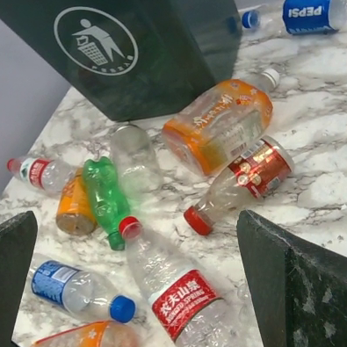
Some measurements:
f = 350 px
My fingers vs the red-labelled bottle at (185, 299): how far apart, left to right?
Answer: 4.5 cm right
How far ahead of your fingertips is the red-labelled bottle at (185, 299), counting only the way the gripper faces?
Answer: 5.3 cm
